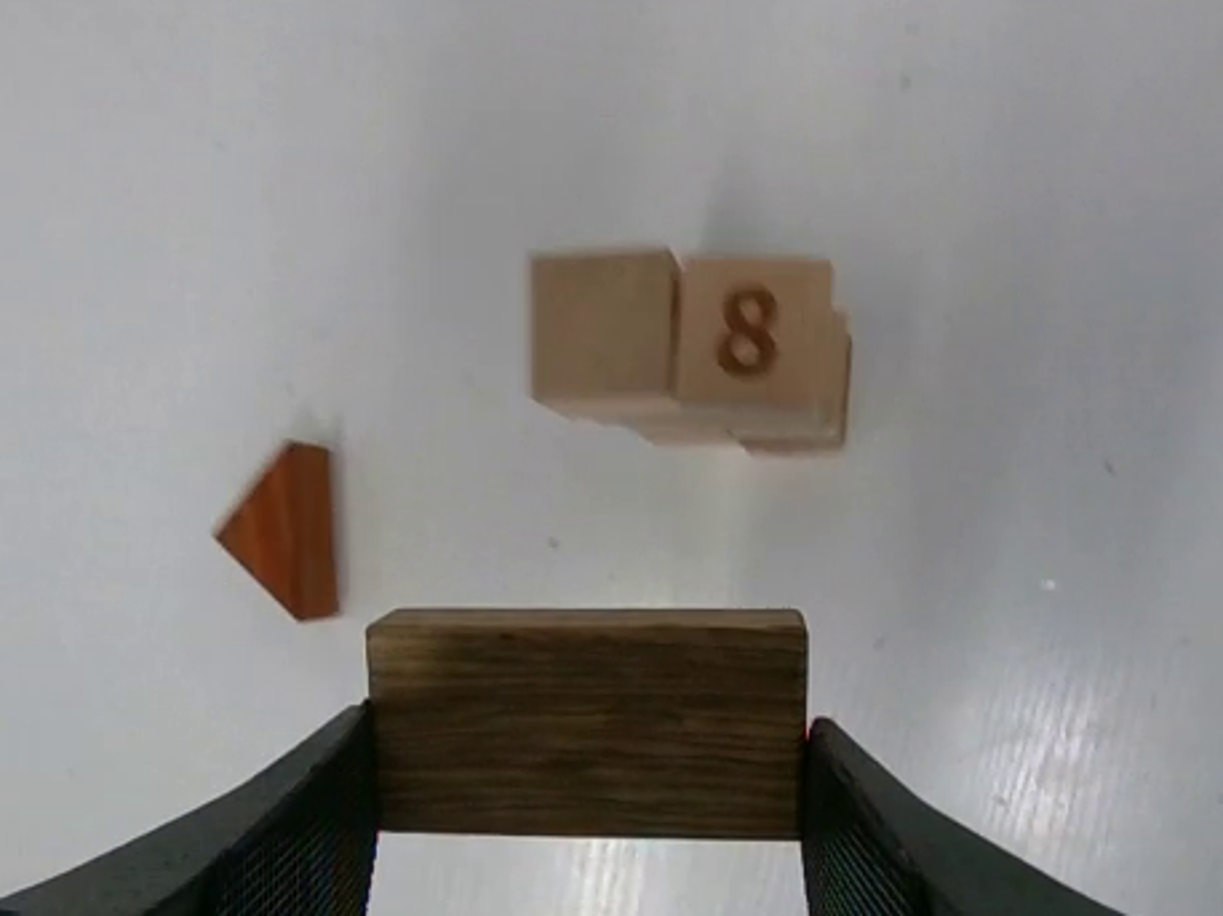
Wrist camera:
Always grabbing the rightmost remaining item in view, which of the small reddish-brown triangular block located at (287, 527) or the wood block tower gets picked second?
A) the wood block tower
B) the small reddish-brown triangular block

B

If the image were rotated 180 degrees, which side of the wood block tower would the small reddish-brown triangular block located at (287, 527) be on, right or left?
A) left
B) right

B

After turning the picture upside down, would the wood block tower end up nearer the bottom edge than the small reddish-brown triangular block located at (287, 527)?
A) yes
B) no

A

